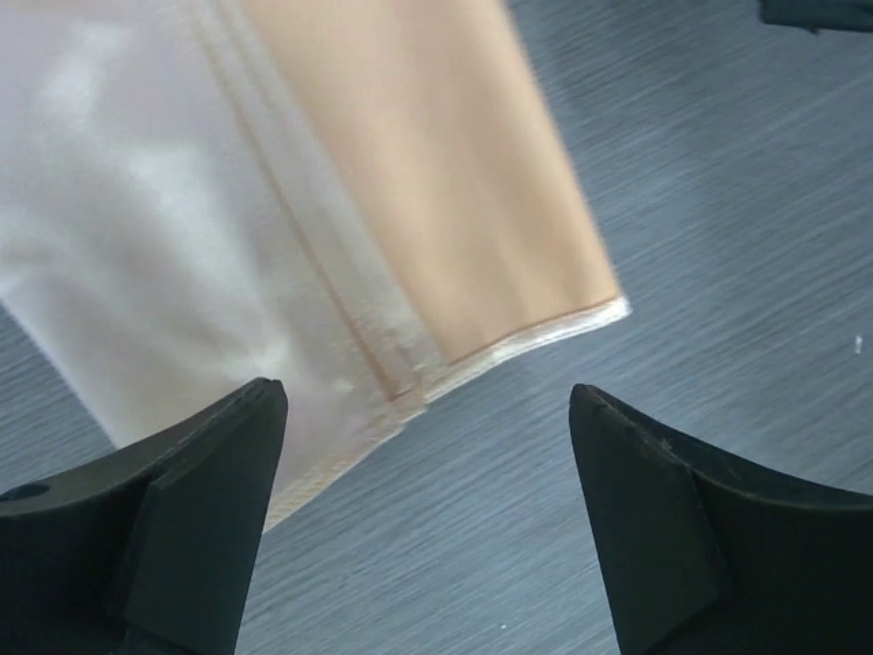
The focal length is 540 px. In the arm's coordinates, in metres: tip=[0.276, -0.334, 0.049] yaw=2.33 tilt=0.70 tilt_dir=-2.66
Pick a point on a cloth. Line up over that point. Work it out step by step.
Cloth: pixel (319, 197)
Going straight down, the gripper lands at: (402, 363)
Error right in the image ≈ -0.026 m
Error up in the image ≈ 0.055 m
Image right, in the arm's axes = (cos(yaw), sin(yaw)) = (cos(2.33), sin(2.33)) = (-0.688, 0.725)
Image up, in the arm's axes = (-sin(yaw), cos(yaw)) = (-0.725, -0.688)
Move = error right · image right + error up · image up = -0.026 · (-0.688, 0.725) + 0.055 · (-0.725, -0.688) = (-0.022, -0.057) m
New position = tip + move = (0.276, -0.334) + (-0.022, -0.057) = (0.254, -0.391) m
Distance to move = √((-0.022)² + (-0.057)²) = 0.061 m
Lined up to begin with (within 0.02 m)? 0.061 ≥ 0.02, so no
